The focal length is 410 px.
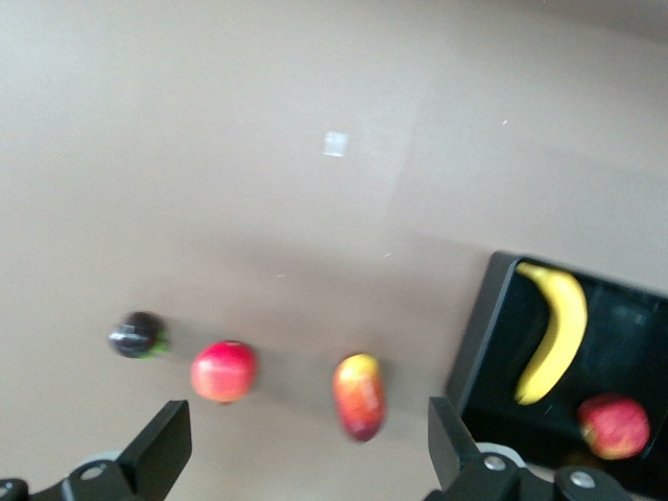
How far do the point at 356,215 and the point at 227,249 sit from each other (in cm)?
18.3

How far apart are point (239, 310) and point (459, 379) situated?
0.308 metres

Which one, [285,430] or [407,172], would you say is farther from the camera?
[285,430]

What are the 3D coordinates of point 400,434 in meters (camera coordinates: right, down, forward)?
(0.091, 0.261, 0.585)

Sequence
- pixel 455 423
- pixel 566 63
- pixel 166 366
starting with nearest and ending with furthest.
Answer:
pixel 455 423
pixel 566 63
pixel 166 366

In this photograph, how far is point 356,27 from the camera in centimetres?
50.0

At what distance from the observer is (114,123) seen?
0.538 meters

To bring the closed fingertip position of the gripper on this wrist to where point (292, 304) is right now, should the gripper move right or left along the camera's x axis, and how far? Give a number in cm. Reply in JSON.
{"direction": "left", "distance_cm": 5.1}

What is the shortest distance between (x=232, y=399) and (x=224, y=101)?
390mm

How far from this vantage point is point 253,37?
20.04 inches

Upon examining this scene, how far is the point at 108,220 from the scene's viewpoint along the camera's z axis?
22.06 inches

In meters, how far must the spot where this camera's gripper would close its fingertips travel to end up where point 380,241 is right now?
0.391

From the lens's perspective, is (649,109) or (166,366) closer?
(649,109)

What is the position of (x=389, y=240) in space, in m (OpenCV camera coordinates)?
(0.070, -0.019, 0.540)

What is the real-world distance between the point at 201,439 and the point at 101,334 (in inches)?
8.51

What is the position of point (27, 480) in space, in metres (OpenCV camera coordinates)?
(-0.492, 0.359, 0.641)

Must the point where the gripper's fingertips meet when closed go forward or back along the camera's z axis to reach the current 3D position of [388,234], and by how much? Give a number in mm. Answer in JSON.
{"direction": "forward", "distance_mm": 375}

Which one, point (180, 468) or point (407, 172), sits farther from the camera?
point (407, 172)

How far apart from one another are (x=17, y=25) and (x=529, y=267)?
0.733 metres

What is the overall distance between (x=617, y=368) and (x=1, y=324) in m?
0.886

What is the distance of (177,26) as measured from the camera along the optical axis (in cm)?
51.2

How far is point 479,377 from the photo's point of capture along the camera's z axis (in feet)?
1.847

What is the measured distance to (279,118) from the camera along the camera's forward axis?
523mm

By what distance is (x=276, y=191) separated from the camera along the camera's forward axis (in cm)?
53.8

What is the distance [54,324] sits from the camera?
0.591 meters

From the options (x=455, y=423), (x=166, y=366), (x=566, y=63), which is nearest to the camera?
(x=455, y=423)

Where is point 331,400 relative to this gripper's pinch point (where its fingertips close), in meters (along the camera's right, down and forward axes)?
(0.002, 0.147, 0.418)
